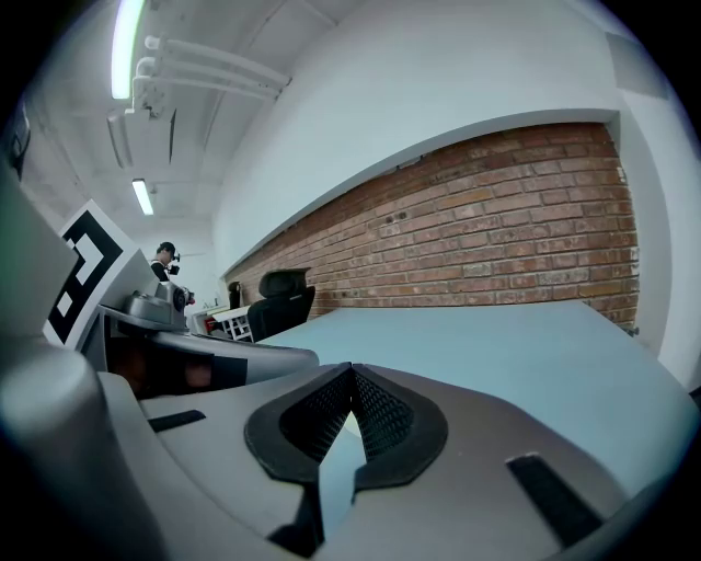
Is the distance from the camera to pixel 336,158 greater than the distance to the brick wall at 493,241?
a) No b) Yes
b) Yes
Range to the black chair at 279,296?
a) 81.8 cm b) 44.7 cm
a) 81.8 cm
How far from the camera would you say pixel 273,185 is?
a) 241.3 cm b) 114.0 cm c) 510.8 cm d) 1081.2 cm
b) 114.0 cm
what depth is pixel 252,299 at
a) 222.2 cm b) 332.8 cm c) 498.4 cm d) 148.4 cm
a) 222.2 cm
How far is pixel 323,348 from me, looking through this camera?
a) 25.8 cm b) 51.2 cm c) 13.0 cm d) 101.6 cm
b) 51.2 cm
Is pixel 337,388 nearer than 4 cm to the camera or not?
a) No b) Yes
a) No
